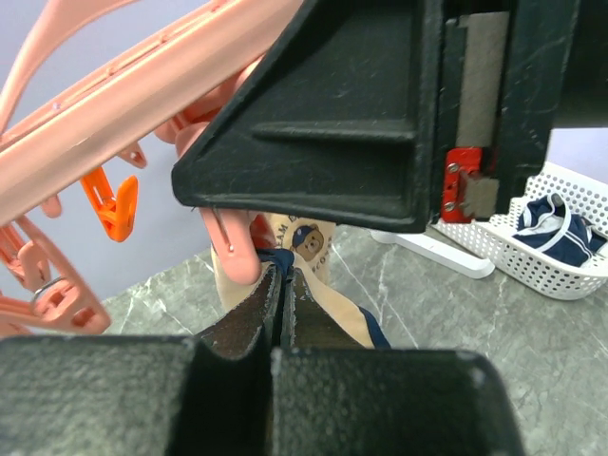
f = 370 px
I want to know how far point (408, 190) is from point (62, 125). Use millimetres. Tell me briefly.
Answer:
That's roughly 99 mm.
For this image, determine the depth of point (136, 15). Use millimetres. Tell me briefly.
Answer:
Point (136, 15) sits about 446 mm away.
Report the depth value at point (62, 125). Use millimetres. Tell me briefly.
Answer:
Somewhere near 106 mm.
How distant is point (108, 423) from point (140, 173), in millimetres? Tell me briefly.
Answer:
587 mm
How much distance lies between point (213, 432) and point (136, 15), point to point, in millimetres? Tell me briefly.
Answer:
Roughly 529 mm.
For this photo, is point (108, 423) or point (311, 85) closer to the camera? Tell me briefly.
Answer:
Point (108, 423) is in front.
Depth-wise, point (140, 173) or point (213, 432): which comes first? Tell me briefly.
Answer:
Point (213, 432), by the look of it.
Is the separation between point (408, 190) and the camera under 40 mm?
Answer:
no
